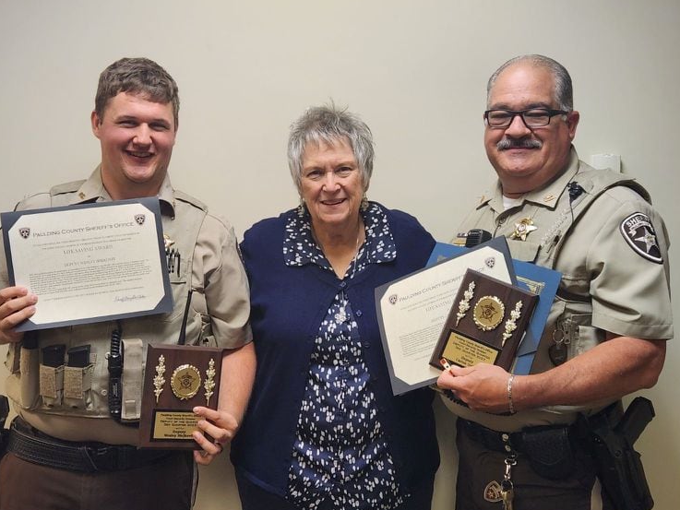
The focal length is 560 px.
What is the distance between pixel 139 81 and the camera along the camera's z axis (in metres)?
1.51

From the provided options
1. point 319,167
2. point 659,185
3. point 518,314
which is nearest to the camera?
point 518,314

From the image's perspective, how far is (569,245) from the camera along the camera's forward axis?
149 centimetres

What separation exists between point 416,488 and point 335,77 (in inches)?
56.2

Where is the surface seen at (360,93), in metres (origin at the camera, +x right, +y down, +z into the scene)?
(0.07, -0.59, 2.03)

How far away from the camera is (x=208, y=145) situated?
6.70ft

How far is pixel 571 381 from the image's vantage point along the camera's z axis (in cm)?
139

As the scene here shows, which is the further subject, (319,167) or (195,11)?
(195,11)

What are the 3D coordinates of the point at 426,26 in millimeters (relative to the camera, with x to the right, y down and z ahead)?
(312, -825, 2009)

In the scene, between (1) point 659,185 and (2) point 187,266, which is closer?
(2) point 187,266

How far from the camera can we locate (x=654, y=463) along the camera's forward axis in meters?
2.05

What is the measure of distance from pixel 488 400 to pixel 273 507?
0.76 meters

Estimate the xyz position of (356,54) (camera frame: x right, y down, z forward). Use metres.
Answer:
(0.06, -0.73, 2.02)

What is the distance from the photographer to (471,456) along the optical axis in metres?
1.70

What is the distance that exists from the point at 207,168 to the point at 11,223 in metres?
0.76

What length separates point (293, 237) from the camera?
1.76 meters

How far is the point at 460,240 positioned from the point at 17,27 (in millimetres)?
1738

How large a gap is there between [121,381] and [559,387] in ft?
3.73

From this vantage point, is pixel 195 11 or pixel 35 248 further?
pixel 195 11

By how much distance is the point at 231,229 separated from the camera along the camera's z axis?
5.70 ft

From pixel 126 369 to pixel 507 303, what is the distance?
101 cm

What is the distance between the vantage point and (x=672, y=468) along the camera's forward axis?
2.05 meters

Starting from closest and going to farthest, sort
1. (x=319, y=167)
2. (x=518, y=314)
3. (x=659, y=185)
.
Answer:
(x=518, y=314) < (x=319, y=167) < (x=659, y=185)
